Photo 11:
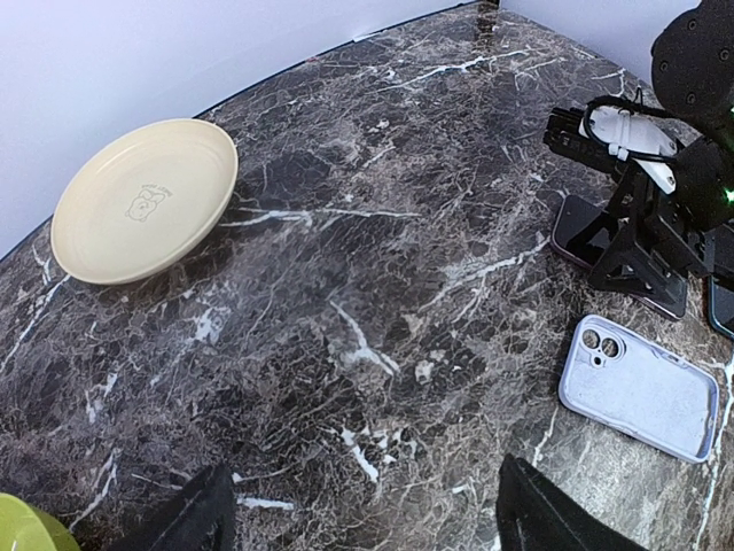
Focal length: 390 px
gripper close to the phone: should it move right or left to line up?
Right

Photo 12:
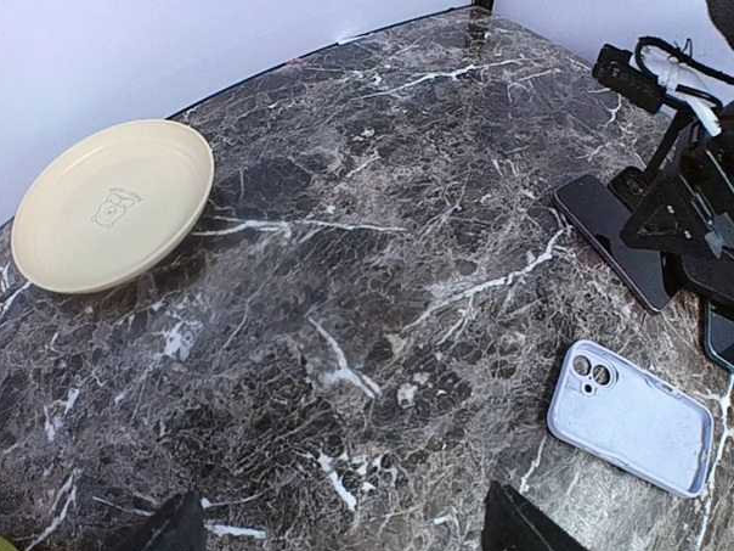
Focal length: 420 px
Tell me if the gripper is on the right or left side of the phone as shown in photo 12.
Left

